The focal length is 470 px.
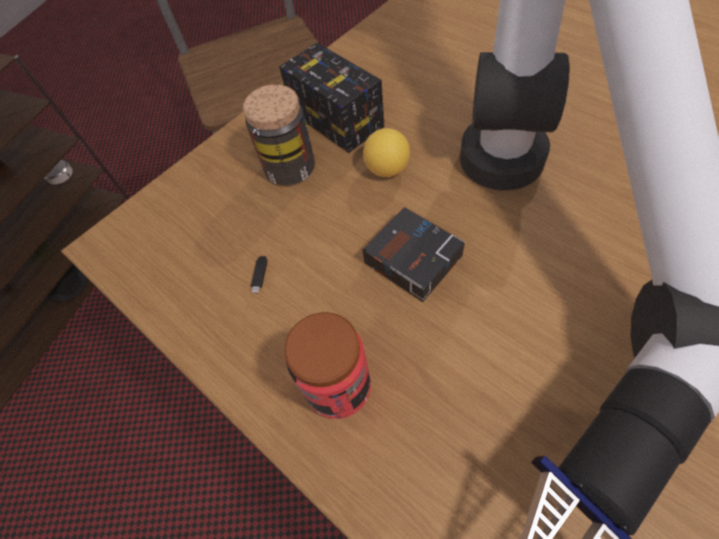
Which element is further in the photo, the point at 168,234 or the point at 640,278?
the point at 168,234

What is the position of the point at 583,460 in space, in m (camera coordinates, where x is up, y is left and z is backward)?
(-0.128, -0.150, -0.312)

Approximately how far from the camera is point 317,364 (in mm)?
361

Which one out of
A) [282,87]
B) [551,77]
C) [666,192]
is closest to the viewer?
[666,192]

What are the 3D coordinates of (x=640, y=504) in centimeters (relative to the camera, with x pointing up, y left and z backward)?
(-14.8, -17.7, -29.3)

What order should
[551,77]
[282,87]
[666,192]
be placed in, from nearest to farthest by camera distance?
[666,192], [551,77], [282,87]

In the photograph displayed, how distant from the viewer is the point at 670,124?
0.34 m

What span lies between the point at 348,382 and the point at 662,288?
10.15 inches

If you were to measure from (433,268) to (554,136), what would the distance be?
0.902 ft

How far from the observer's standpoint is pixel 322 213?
1.897ft

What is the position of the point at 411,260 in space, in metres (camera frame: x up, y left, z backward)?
(0.009, -0.055, -0.496)

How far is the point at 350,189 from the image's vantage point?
59.5 centimetres

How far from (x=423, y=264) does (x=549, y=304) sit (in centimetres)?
13.7

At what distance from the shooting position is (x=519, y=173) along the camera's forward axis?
542 millimetres

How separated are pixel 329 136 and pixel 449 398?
0.38m

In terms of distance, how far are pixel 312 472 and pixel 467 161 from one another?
1.274ft

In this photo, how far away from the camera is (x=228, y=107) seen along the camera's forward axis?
4.516ft

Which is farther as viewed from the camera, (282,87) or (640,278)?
(282,87)

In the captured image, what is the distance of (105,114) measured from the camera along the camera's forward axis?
2.15 metres

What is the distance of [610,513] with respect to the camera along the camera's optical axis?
30.0cm

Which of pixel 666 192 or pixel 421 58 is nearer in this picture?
pixel 666 192

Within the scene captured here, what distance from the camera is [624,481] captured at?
0.30 meters

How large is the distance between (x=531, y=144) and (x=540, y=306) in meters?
0.20
